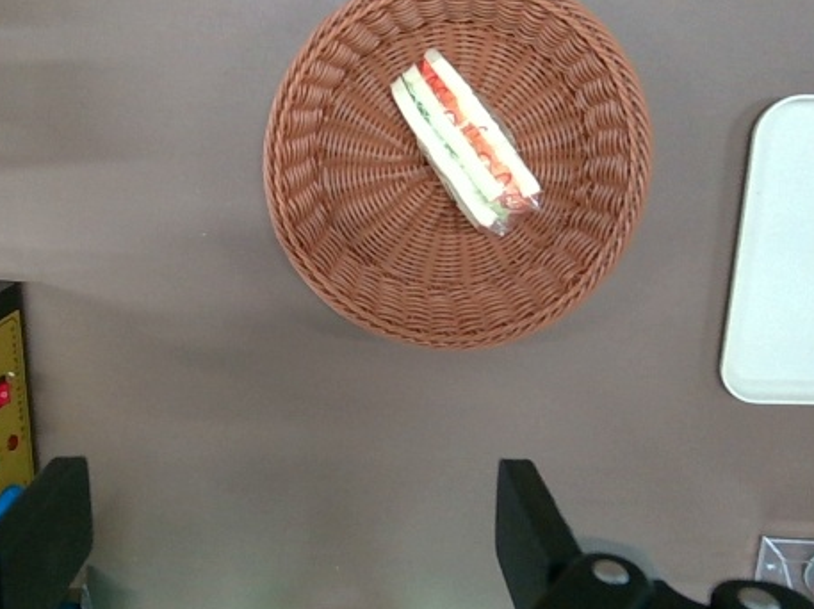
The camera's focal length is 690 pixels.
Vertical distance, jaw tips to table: 0.441 m.
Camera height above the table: 0.586 m.
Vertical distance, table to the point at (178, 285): 0.000 m.
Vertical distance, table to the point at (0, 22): 0.000 m.
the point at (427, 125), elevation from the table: 0.071 m.
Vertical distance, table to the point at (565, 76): 0.018 m.
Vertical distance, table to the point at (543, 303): 0.047 m.
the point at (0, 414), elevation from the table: 0.061 m.
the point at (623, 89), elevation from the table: 0.060 m.
